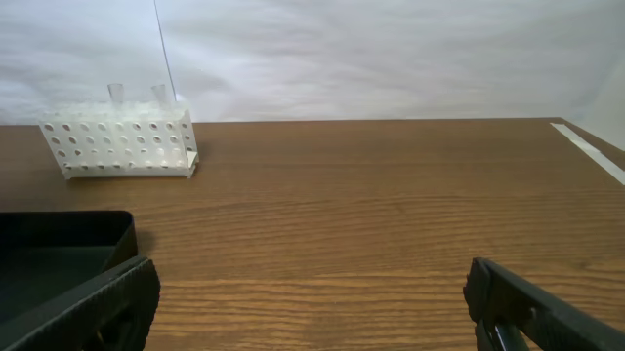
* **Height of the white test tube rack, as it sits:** 9.0 cm.
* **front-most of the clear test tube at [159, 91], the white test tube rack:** The white test tube rack.
